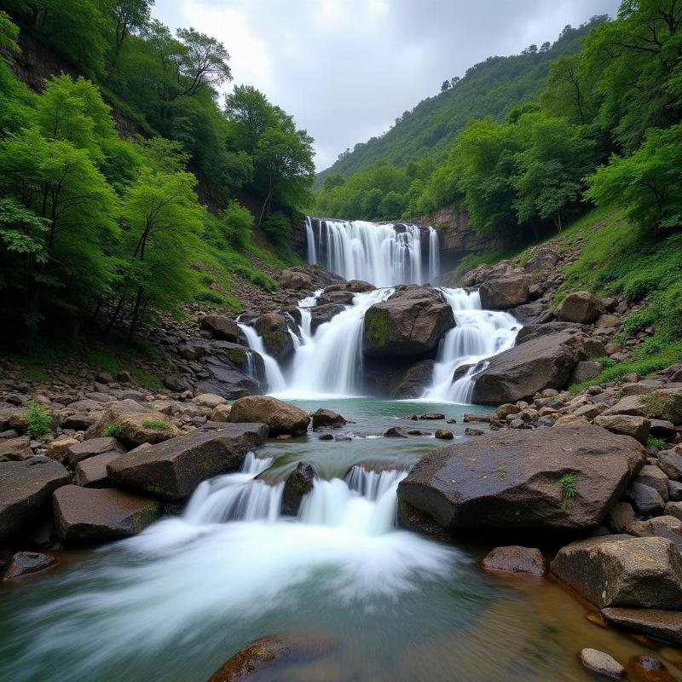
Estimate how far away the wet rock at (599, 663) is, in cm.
257.2
